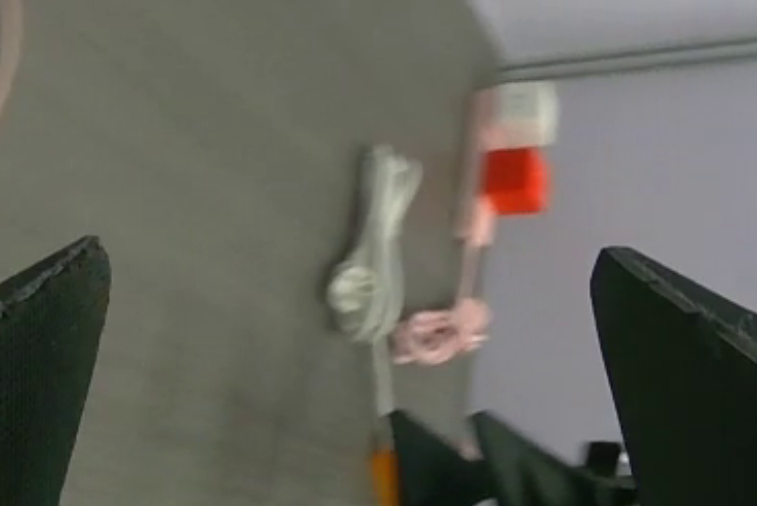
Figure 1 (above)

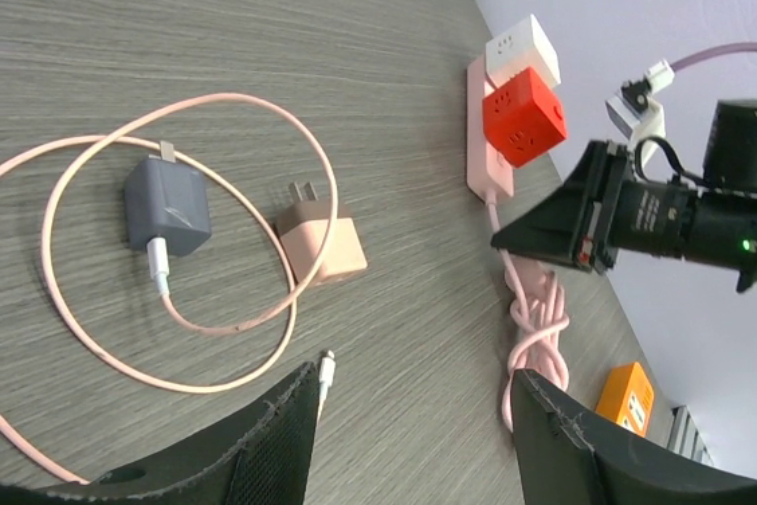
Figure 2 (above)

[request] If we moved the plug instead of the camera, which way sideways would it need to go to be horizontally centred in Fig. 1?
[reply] left
